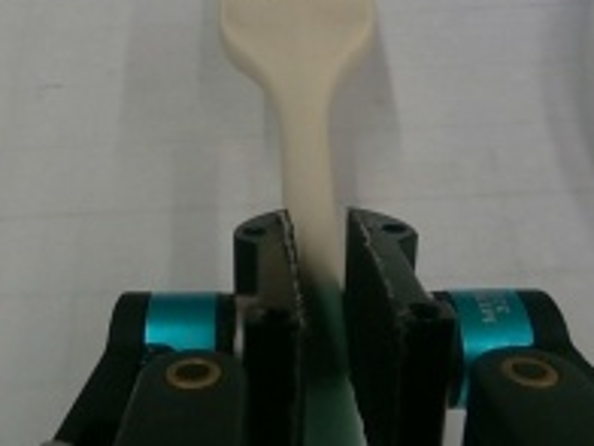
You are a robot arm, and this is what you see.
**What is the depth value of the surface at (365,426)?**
About 0.084 m.

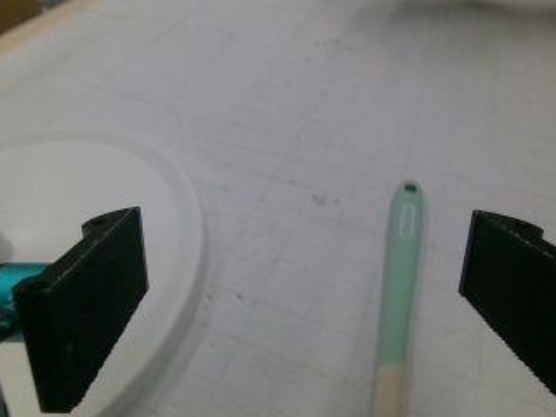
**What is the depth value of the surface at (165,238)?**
About 0.181 m.

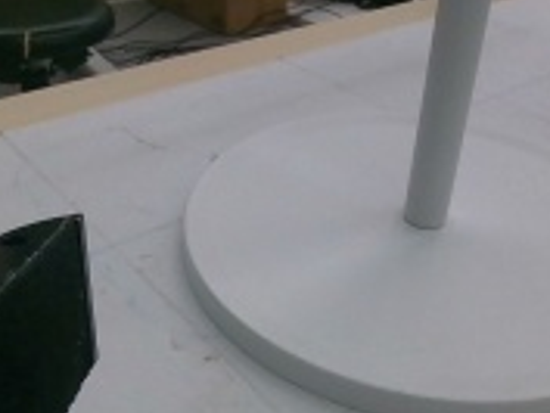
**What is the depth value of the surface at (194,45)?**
About 2.311 m.

